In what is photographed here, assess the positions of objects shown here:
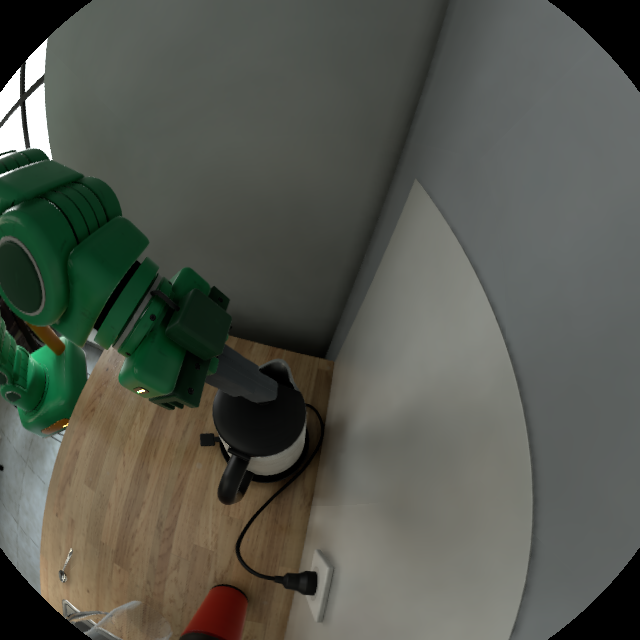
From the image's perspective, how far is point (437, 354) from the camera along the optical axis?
0.136 m

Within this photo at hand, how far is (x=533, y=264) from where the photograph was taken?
69 mm

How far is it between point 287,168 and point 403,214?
0.250 metres

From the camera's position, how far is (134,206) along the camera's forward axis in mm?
433

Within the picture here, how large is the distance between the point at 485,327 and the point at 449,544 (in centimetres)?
10.6

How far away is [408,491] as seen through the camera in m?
0.113

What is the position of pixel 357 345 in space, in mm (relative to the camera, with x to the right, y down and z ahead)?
(60, 41, 376)

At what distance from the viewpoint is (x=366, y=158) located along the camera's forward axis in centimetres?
35.0

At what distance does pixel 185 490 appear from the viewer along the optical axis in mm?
325

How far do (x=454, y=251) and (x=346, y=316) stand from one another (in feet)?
1.470

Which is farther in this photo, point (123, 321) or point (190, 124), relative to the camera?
point (190, 124)

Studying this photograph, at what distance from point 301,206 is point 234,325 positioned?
0.490 metres

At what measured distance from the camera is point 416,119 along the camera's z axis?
25.8 centimetres

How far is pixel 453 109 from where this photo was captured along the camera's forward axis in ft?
0.458

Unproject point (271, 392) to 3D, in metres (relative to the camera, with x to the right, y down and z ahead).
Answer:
(-0.045, 0.068, 0.211)

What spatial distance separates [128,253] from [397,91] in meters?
0.434

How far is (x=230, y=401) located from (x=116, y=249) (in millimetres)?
217

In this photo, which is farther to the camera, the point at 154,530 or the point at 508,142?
the point at 154,530

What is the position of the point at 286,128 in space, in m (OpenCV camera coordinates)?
(-0.059, -0.336, 0.317)

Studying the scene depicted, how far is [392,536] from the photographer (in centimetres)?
10.3

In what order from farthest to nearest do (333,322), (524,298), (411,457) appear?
(333,322)
(411,457)
(524,298)

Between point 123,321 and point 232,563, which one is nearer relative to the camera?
point 123,321

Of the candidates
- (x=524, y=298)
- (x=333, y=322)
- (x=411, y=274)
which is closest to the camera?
(x=524, y=298)
